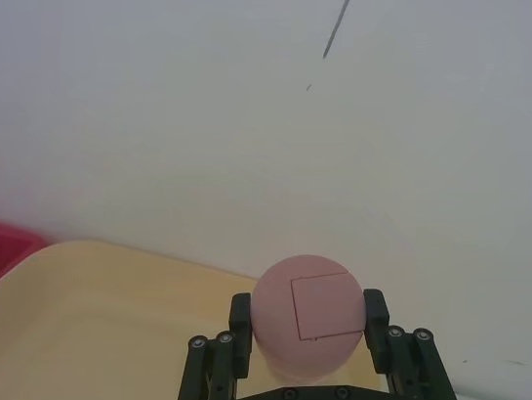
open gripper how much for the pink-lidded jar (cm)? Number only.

4.8

